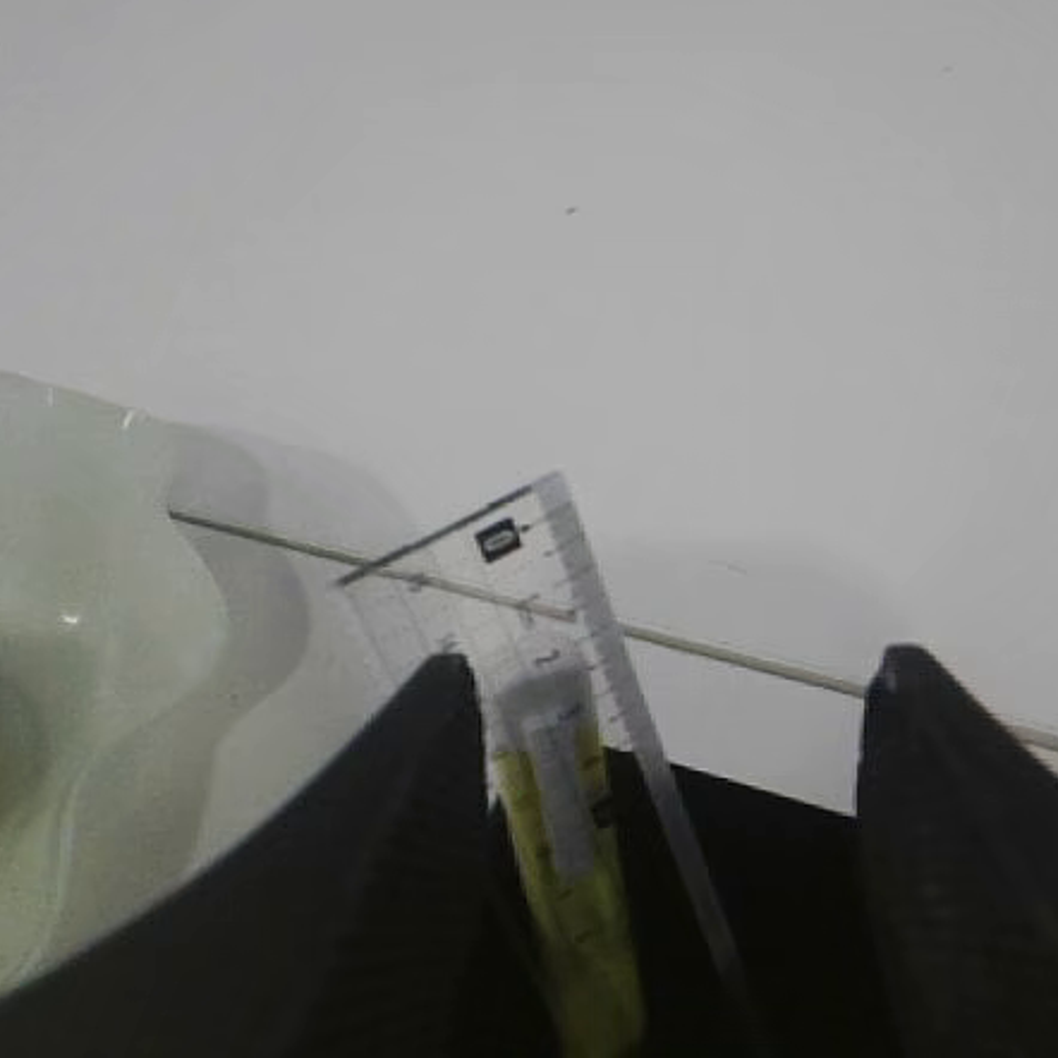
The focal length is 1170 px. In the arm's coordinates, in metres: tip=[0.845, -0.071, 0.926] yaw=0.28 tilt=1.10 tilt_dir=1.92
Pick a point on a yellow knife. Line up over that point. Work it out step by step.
Yellow knife: at (570, 894)
Where the gripper would land: (716, 877)
Error right in the picture ~ -0.022 m
Error up in the picture ~ 0.000 m
Picture right, in the arm's axes = (cos(yaw), sin(yaw)) = (cos(0.28), sin(0.28)) = (0.961, 0.276)
Picture up, in the arm's axes = (-sin(yaw), cos(yaw)) = (-0.276, 0.961)
Move = error right * picture right + error up * picture up = -0.022 * (0.961, 0.276) + 0.000 * (-0.276, 0.961) = (-0.021, -0.006) m
Target = tip + move = (0.845, -0.071) + (-0.021, -0.006) = (0.824, -0.077) m
Distance to move = sqrt((-0.021)**2 + (-0.006)**2) = 0.022 m
Lined up before moving (within 0.02 m)? 0.022 >= 0.02, so no
